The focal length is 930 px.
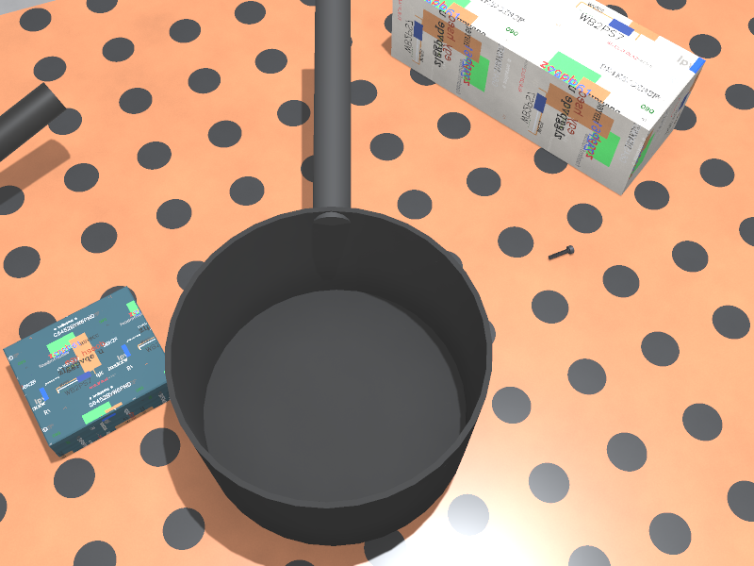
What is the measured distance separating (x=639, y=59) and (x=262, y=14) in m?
0.289

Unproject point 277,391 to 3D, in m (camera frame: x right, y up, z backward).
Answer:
(-0.061, -0.066, -0.569)

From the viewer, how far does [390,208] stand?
63.6cm

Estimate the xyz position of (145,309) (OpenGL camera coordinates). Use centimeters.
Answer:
(-14.9, -1.7, -59.9)

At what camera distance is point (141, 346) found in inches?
21.97

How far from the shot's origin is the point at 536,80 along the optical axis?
2.003ft

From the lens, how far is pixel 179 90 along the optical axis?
0.682 meters

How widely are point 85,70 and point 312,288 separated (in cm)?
25.5

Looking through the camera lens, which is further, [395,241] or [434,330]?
[434,330]

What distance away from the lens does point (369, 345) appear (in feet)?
1.915

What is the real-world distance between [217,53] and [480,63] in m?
0.201

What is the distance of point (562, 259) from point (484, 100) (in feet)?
0.430

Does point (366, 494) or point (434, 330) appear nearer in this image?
point (366, 494)

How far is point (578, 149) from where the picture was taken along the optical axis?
63.4 cm

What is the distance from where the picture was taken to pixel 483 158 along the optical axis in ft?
2.150

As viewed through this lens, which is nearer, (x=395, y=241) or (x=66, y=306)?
(x=395, y=241)

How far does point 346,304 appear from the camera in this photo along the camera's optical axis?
1.959ft
